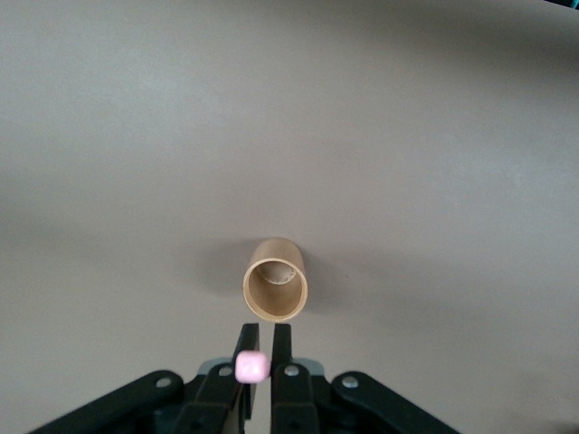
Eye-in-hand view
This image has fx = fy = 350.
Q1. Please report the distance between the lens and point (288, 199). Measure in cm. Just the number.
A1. 52.6

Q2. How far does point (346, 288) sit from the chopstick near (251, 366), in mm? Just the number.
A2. 445

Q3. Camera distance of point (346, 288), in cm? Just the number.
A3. 55.0

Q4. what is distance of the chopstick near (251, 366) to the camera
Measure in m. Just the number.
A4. 0.120

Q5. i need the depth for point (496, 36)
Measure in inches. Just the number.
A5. 19.4

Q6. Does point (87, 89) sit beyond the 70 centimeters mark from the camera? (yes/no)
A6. no

